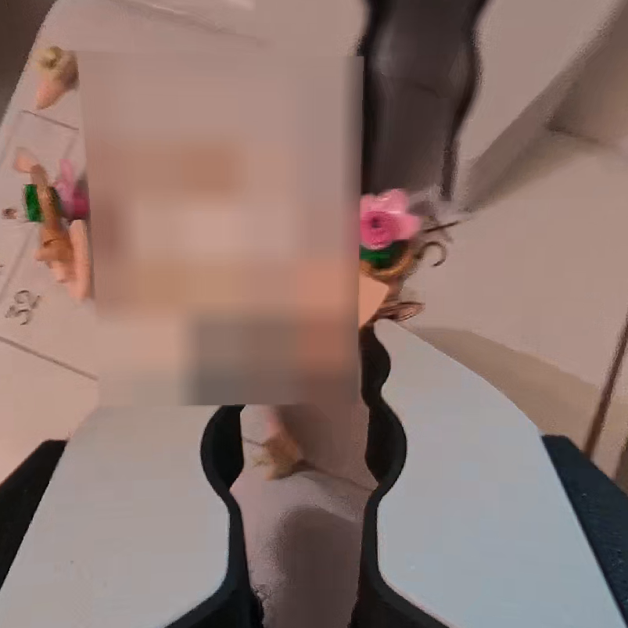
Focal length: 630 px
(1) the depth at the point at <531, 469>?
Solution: Roughly 86 mm from the viewpoint.
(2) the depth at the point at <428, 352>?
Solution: Roughly 114 mm from the viewpoint.
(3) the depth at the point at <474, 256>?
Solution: Roughly 156 mm from the viewpoint.
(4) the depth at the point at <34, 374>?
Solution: Roughly 157 mm from the viewpoint.
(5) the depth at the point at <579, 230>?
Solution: Roughly 156 mm from the viewpoint.
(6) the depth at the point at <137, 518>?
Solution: Roughly 78 mm from the viewpoint.
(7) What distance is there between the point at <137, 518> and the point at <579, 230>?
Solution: About 125 mm, straight-line.
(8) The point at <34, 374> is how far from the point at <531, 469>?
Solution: Looks like 124 mm.
